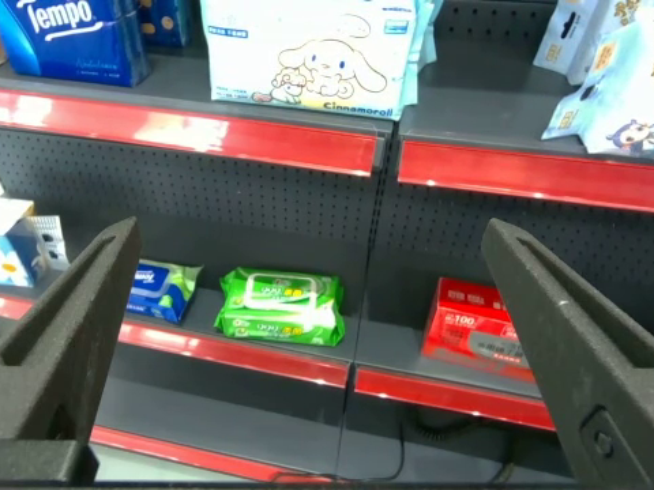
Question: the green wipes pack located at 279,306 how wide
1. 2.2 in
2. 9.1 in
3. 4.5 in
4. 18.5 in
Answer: 3

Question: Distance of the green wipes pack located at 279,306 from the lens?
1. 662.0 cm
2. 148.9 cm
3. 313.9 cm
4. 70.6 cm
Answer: 4

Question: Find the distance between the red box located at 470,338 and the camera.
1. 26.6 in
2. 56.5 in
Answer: 1

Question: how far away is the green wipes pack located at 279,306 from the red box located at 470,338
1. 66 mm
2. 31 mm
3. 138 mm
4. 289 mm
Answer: 4

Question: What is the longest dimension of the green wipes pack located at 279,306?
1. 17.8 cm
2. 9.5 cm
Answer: 1

